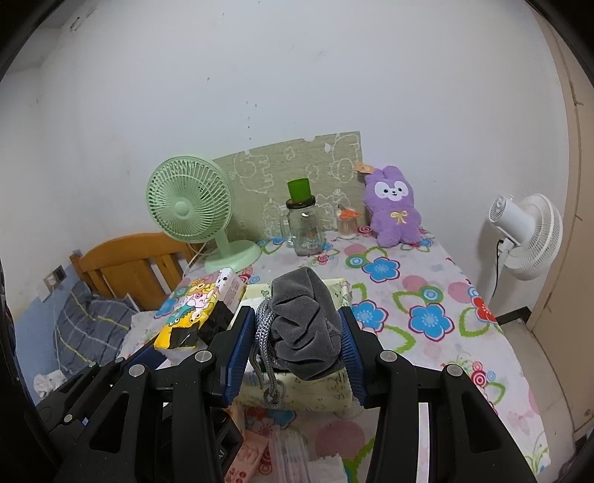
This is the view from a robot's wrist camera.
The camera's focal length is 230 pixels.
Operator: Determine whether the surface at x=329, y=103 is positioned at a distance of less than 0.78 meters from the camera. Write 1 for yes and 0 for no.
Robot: 1
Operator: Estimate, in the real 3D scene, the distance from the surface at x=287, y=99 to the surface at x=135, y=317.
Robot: 0.863 meters.
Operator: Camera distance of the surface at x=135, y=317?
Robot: 0.657 meters.
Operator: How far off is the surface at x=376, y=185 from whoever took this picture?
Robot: 0.546 meters.
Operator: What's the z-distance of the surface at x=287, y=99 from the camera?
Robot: 0.515 meters.
